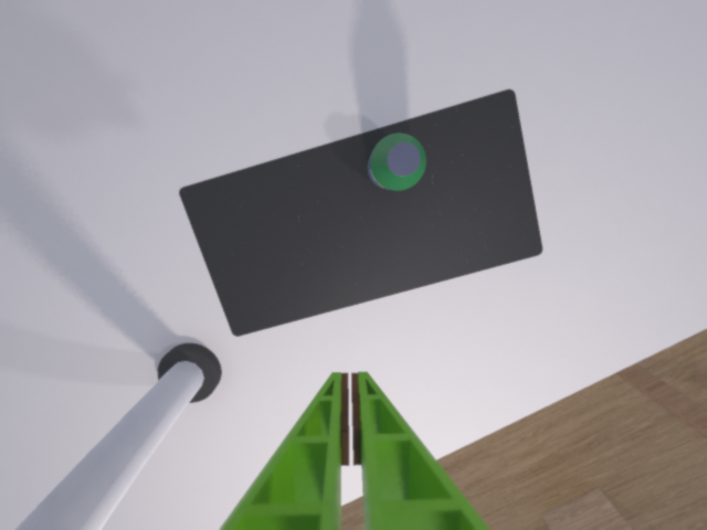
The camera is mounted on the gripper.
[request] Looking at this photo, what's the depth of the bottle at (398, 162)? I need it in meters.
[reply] 0.340
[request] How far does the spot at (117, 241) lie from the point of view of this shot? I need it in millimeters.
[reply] 520
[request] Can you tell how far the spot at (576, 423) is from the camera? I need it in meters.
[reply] 1.617
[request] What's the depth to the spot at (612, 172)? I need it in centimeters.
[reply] 49.5
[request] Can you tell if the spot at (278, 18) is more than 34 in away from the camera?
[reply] no
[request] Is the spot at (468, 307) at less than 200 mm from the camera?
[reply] no
